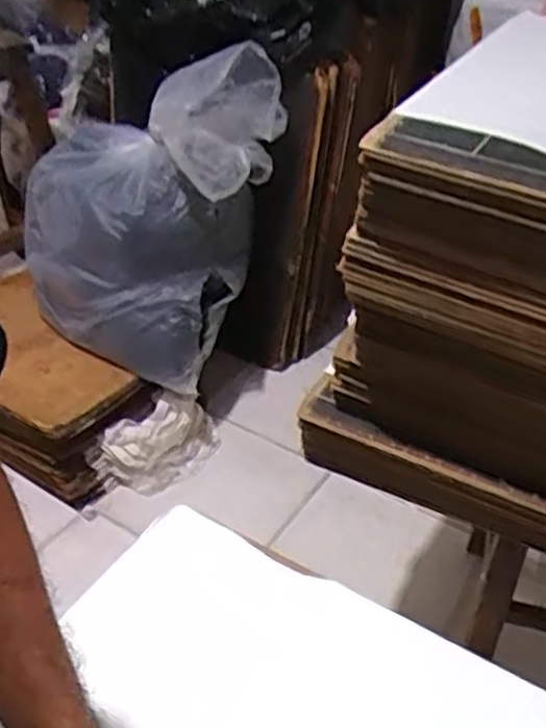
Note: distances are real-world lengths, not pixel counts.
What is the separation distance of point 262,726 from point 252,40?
1385mm

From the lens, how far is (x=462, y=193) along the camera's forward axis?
740mm

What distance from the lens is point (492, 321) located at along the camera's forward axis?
2.571ft

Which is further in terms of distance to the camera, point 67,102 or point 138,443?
point 67,102

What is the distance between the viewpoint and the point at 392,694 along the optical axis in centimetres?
61.0

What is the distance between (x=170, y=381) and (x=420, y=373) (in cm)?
92.9

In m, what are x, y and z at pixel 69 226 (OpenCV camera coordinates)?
(-0.454, -0.306, 1.735)

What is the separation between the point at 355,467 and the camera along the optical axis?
100.2cm

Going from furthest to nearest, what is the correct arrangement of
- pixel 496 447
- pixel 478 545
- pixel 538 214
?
pixel 478 545 → pixel 496 447 → pixel 538 214

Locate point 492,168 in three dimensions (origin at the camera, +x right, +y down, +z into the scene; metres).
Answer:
(0.216, -0.192, 0.744)

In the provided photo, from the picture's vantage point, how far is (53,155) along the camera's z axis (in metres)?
1.84

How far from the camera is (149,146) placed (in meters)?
1.74

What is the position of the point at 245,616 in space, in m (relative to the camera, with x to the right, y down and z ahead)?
(-0.025, 0.226, 0.671)

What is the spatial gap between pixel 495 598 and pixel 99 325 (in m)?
1.04

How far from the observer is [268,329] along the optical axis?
2.06 meters

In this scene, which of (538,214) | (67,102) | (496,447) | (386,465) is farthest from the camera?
(67,102)

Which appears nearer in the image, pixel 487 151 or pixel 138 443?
pixel 487 151

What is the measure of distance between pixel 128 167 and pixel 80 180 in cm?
10.9

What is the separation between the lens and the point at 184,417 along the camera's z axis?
5.925 feet

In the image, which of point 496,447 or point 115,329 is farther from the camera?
point 115,329

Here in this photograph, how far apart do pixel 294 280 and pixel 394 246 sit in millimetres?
1218

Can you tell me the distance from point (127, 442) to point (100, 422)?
0.255ft

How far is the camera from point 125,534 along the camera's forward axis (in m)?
1.71
